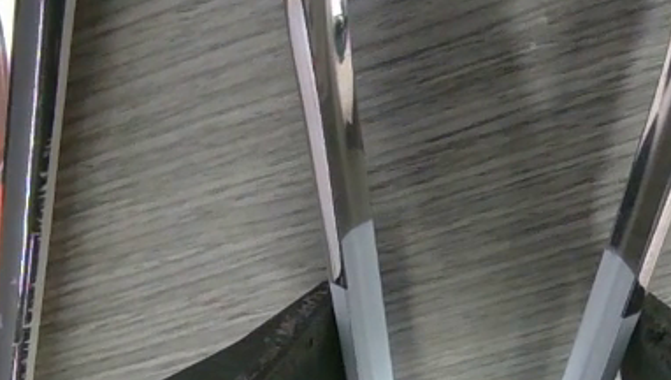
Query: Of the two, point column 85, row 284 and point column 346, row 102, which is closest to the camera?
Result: Point column 346, row 102.
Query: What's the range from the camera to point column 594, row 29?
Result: 4.8 in.
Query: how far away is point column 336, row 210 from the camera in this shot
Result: 5.3 in.
